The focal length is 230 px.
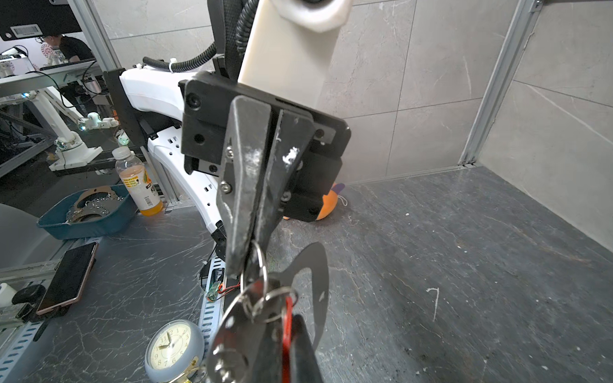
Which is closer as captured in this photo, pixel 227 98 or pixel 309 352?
pixel 309 352

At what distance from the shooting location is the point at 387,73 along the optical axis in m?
0.665

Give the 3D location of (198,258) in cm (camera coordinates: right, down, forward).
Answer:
(-26.7, 15.4, 54.2)

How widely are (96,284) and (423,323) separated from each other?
696 millimetres

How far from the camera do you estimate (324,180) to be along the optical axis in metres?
0.158

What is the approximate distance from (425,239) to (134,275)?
27.23 inches

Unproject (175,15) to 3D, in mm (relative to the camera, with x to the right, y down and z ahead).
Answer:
(-299, -375, 501)

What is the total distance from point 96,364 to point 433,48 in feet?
3.276

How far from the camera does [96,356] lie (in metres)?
0.383

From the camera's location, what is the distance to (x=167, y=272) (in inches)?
20.19

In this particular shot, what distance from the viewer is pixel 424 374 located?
0.366m

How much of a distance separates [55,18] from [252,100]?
0.818m

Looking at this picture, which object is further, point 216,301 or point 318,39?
point 216,301

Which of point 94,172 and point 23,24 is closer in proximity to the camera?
point 23,24

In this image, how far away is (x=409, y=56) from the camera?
2.134 feet

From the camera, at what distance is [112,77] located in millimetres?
330

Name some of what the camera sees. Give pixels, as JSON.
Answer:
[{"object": "keyring", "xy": [264, 307]}, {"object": "thin wire split ring", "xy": [258, 262]}]

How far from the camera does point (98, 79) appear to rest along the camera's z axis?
685 mm
